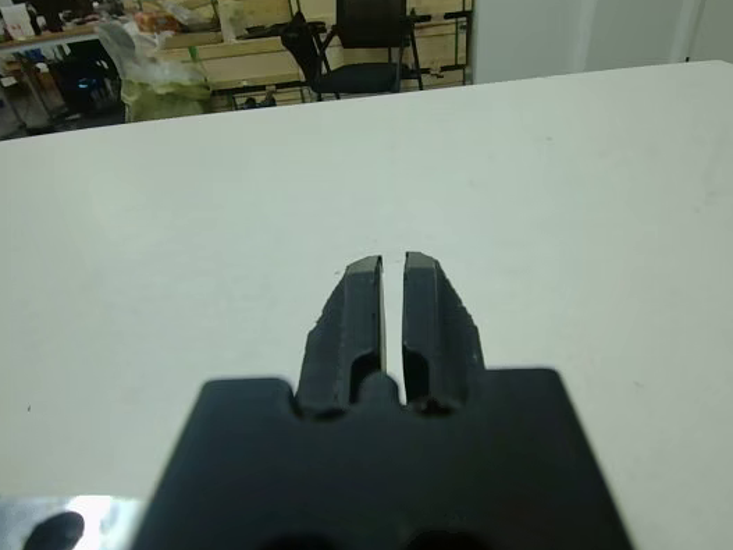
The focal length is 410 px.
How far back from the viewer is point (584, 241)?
23.0cm

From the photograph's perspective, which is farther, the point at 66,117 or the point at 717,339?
the point at 66,117

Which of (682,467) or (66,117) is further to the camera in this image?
(66,117)

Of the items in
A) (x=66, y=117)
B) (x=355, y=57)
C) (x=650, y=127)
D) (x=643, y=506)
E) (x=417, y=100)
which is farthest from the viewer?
(x=66, y=117)

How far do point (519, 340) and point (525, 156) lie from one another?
20.5 cm

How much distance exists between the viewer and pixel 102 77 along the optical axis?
2635 millimetres

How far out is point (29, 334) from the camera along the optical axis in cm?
22.9

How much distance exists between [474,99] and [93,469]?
0.47 metres

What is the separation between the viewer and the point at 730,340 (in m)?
0.16

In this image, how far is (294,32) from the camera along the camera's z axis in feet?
5.91

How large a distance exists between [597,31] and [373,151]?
2.12m

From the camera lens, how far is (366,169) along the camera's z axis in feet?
1.14

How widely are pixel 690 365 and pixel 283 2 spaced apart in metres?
2.39

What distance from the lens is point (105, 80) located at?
264.4 cm

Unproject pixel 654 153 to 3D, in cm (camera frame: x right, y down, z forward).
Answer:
(22.3, -9.4, 30.7)

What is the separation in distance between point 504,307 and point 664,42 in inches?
95.22

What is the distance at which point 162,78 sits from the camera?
1862 millimetres

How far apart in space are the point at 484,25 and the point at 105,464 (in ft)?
7.56

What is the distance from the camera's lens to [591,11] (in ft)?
6.07

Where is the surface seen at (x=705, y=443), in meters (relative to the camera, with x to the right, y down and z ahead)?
(0.116, 0.057, 0.132)

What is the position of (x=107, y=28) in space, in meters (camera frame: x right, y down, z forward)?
(-1.077, -1.027, 1.781)

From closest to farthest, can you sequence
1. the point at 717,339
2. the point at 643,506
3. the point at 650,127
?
the point at 643,506, the point at 717,339, the point at 650,127

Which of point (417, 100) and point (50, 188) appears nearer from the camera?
point (50, 188)
